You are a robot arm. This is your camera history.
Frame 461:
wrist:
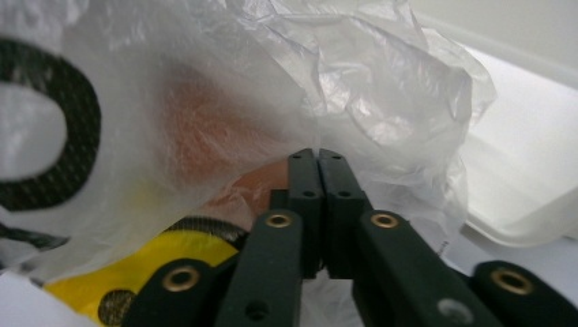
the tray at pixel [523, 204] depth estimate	16.8 cm
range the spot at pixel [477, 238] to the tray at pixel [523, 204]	3.9 cm
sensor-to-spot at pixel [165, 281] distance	5.9 cm
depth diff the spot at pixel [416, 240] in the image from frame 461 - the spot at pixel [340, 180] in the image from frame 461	-2.3 cm
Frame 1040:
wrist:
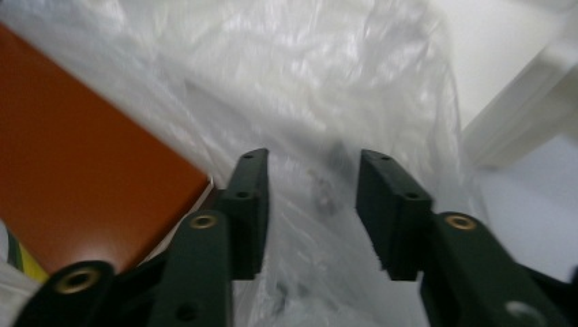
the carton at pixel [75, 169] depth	12.7 cm
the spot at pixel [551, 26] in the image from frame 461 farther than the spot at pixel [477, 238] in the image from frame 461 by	7.4 cm
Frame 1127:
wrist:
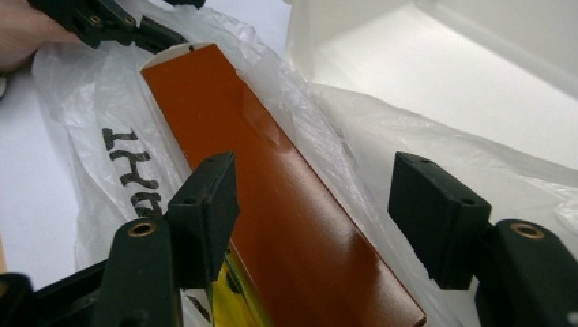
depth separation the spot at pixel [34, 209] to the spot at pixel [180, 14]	8.4 cm
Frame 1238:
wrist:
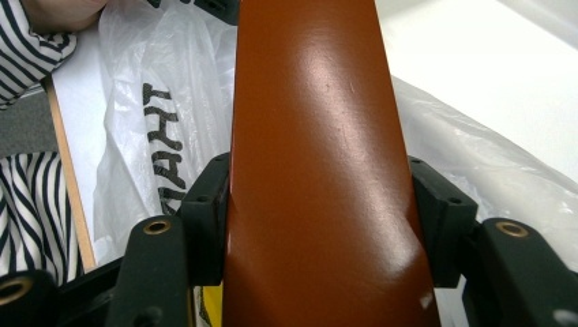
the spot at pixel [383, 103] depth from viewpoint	9.5 cm
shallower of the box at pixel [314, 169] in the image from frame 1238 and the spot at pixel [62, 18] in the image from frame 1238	the box at pixel [314, 169] in the image from frame 1238
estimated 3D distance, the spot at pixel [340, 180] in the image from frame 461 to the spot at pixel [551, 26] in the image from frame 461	26.2 cm
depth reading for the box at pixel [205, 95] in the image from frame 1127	17.3 cm
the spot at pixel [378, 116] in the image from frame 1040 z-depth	15.7 cm
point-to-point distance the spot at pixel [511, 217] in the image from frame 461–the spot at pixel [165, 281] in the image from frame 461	18.2 cm
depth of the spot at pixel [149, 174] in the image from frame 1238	18.7 cm
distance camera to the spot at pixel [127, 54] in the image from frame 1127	24.7 cm
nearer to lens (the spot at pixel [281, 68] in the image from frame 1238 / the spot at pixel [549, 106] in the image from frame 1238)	the spot at pixel [281, 68] in the image from frame 1238
